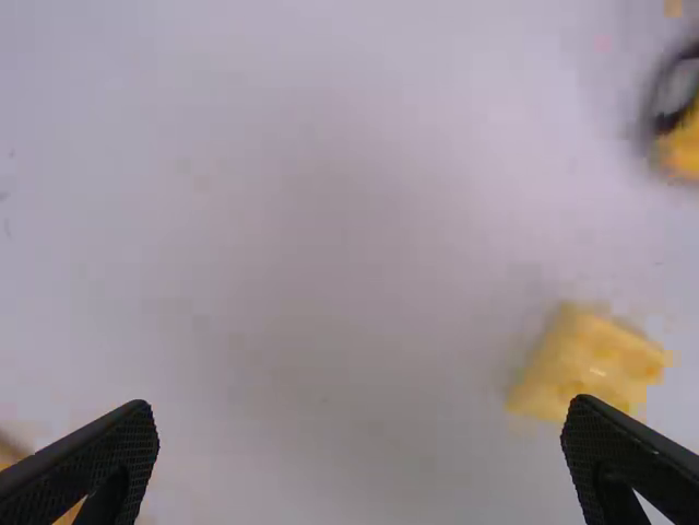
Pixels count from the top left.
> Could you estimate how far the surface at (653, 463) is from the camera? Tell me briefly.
It's about 6.7 centimetres away.
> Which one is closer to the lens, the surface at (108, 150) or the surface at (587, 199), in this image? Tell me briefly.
The surface at (587, 199) is nearer the lens.
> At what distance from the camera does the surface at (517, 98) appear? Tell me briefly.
The camera is 14.5 centimetres from the surface at (517, 98).
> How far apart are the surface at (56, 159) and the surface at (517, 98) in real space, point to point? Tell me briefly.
Close to 19.0 centimetres.
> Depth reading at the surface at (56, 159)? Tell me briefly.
Looks like 18.3 centimetres.
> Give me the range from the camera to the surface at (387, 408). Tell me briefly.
Somewhere near 17.8 centimetres.
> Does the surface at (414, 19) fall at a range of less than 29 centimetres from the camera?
yes
